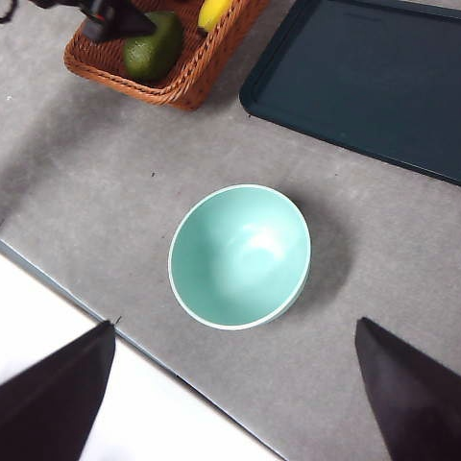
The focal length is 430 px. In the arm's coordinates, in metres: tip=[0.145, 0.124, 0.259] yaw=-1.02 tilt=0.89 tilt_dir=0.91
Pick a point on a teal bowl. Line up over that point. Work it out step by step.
Teal bowl: at (239, 259)
Going straight down, the gripper lands at: (360, 398)
Gap right in the picture ≈ -0.093 m
Gap up in the picture ≈ 0.118 m
Picture right, in the arm's axes = (cos(yaw), sin(yaw)) = (cos(-1.02), sin(-1.02)) = (0.523, -0.852)
Picture up, in the arm's axes = (-sin(yaw), cos(yaw)) = (0.852, 0.523)
Move = gap right · picture right + gap up · picture up = -0.093 · (0.523, -0.852) + 0.118 · (0.852, 0.523) = (0.052, 0.141) m
Goal = tip + move = (0.145, 0.124) + (0.052, 0.141) = (0.197, 0.265) m
Distance to move = √(0.052² + 0.141²) = 0.150 m
Lined up already (within 0.02 m)? 0.150 ≥ 0.02, so no
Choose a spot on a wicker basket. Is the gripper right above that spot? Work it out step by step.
Wicker basket: at (218, 48)
Going straight down, the gripper lands at: (360, 398)
Gap right in the picture ≈ -0.093 m
Gap up in the picture ≈ 0.326 m
Picture right, in the arm's axes = (cos(yaw), sin(yaw)) = (cos(-1.02), sin(-1.02)) = (0.523, -0.852)
Picture up, in the arm's axes = (-sin(yaw), cos(yaw)) = (0.852, 0.523)
Move = gap right · picture right + gap up · picture up = -0.093 · (0.523, -0.852) + 0.326 · (0.852, 0.523) = (0.229, 0.250) m
Goal = tip + move = (0.145, 0.124) + (0.229, 0.250) = (0.374, 0.374) m
Distance to move = √(0.229² + 0.250²) = 0.339 m
Lined up (within 0.02 m)? 0.339 ≥ 0.02, so no
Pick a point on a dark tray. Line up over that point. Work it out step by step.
Dark tray: at (423, 88)
Going straight down, the gripper lands at: (360, 398)
Gap right in the picture ≈ 0.086 m
Gap up in the picture ≈ 0.260 m
Picture right, in the arm's axes = (cos(yaw), sin(yaw)) = (cos(-1.02), sin(-1.02)) = (0.523, -0.852)
Picture up, in the arm's axes = (-sin(yaw), cos(yaw)) = (0.852, 0.523)
Move = gap right · picture right + gap up · picture up = 0.086 · (0.523, -0.852) + 0.260 · (0.852, 0.523) = (0.266, 0.063) m
Goal = tip + move = (0.145, 0.124) + (0.266, 0.063) = (0.411, 0.187) m
Distance to move = √(0.266² + 0.063²) = 0.273 m
Lined up already (within 0.02 m)? 0.273 ≥ 0.02, so no
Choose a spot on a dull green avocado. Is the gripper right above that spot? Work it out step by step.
Dull green avocado: at (149, 55)
Going straight down, the gripper lands at: (360, 398)
Gap right in the picture ≈ -0.173 m
Gap up in the picture ≈ 0.342 m
Picture right, in the arm's axes = (cos(yaw), sin(yaw)) = (cos(-1.02), sin(-1.02)) = (0.523, -0.852)
Picture up, in the arm's axes = (-sin(yaw), cos(yaw)) = (0.852, 0.523)
Move = gap right · picture right + gap up · picture up = -0.173 · (0.523, -0.852) + 0.342 · (0.852, 0.523) = (0.201, 0.326) m
Goal = tip + move = (0.145, 0.124) + (0.201, 0.326) = (0.346, 0.450) m
Distance to move = √(0.201² + 0.326²) = 0.383 m
Lined up (within 0.02 m)? 0.383 ≥ 0.02, so no
